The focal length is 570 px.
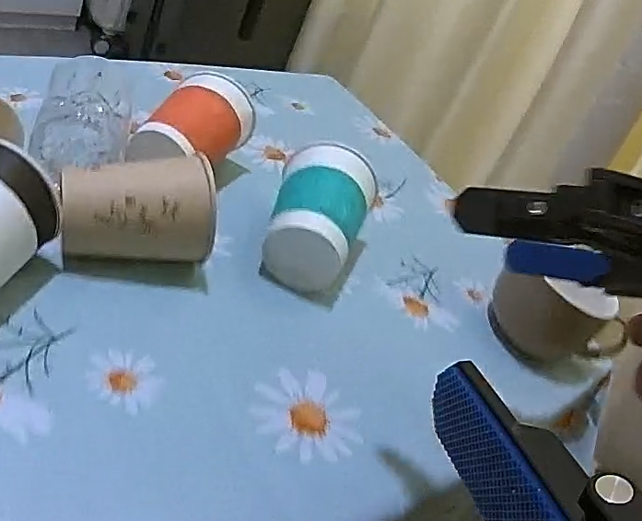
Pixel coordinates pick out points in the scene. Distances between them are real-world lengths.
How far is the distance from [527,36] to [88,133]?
0.91 m

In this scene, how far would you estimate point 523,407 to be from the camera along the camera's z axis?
1.279 feet

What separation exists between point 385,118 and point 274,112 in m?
0.77

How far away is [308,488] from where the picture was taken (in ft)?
0.90

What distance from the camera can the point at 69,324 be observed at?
28.7 cm

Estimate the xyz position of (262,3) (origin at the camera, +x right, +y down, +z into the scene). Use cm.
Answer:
(-12.6, -61.7, 126.6)

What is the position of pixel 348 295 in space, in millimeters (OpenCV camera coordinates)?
(20, 25, 406)

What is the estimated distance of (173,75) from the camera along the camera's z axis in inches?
22.21

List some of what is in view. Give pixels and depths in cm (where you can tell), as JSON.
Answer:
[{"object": "orange-banded cup", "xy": [198, 121], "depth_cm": 39.3}, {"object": "teal-banded cup", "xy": [318, 215], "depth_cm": 36.2}, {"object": "table", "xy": [170, 516], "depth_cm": 23.3}, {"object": "grey mug", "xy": [549, 315], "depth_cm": 39.9}, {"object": "clear glass", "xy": [83, 115]}, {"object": "brown cup", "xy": [135, 210], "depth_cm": 30.5}]

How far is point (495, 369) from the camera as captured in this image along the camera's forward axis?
16.11 inches

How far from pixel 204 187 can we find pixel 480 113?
0.91 meters

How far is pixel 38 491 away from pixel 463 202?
0.22 m

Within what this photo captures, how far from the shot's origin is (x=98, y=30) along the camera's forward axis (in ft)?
4.89

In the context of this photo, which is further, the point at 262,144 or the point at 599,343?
the point at 262,144

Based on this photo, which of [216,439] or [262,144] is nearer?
[216,439]

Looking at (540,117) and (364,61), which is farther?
(364,61)

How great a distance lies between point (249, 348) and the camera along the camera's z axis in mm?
330

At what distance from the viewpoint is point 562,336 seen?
404 mm
